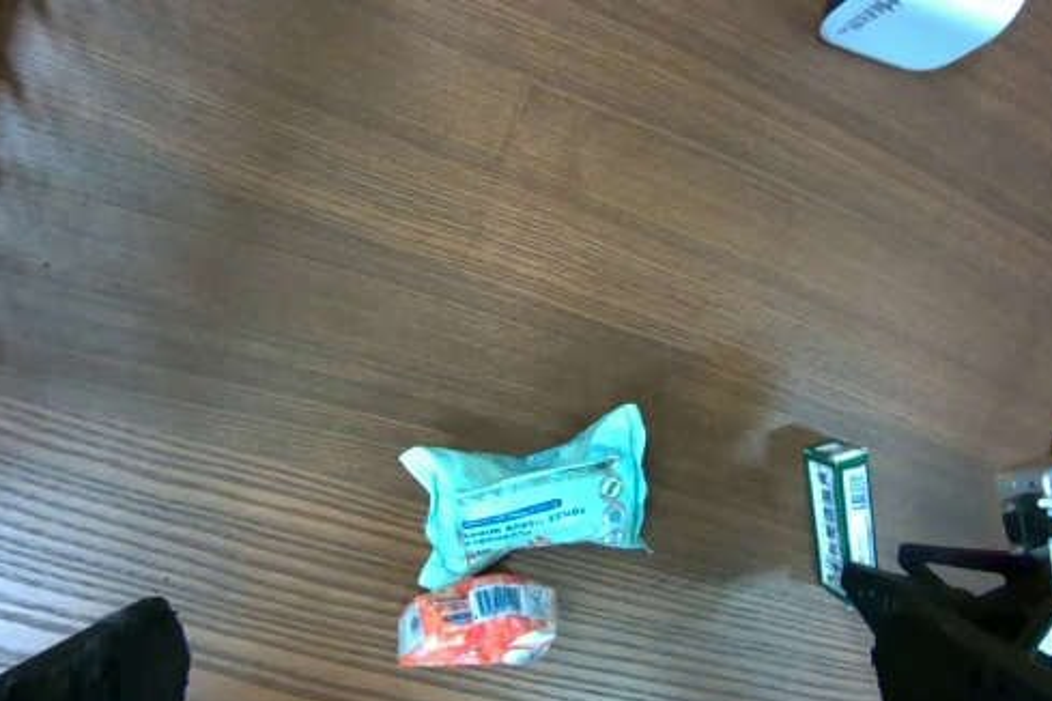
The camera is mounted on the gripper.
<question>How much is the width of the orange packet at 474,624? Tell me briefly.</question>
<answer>About 40 mm.</answer>
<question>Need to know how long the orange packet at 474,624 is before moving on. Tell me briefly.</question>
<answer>Estimated 73 mm.</answer>
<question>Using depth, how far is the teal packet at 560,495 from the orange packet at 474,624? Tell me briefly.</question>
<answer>roughly 73 mm</answer>
